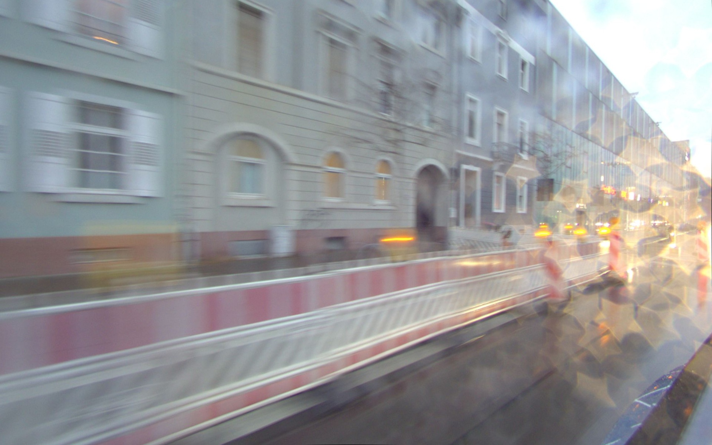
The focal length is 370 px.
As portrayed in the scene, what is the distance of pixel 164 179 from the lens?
925 centimetres

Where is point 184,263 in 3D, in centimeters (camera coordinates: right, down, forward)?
(-431, 112, 954)

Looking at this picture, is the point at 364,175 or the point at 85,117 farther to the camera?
the point at 364,175

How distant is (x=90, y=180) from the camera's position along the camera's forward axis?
8.41 metres

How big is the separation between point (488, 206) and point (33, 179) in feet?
64.9

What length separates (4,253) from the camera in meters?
7.25

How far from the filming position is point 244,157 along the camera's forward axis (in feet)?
36.5

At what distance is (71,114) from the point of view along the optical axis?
7.96 m

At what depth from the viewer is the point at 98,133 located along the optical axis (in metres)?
8.43

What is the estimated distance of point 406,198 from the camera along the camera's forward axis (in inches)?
626

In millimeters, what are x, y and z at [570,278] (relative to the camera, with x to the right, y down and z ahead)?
(3777, 995, 6353)

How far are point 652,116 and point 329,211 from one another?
66430 mm

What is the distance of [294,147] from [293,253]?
10.7 ft

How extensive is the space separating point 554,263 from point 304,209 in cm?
778

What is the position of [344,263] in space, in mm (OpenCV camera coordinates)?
(-168, 1076, 9029)

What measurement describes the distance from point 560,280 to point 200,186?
8.75 metres

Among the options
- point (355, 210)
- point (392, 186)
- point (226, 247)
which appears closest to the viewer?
point (226, 247)

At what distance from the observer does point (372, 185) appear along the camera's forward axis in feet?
47.3

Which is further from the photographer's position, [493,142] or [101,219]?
[493,142]

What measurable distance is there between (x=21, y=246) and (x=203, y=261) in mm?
3661

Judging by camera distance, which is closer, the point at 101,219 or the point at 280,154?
the point at 101,219

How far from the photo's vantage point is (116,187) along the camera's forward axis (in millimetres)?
8755

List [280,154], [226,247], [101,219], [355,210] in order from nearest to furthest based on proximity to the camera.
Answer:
1. [101,219]
2. [226,247]
3. [280,154]
4. [355,210]
